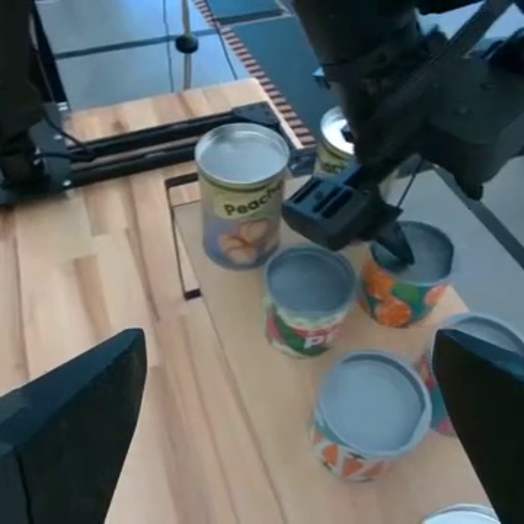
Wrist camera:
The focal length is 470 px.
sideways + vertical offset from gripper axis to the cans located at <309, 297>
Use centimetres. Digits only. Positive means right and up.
3, -8

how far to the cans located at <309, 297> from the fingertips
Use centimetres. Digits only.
21

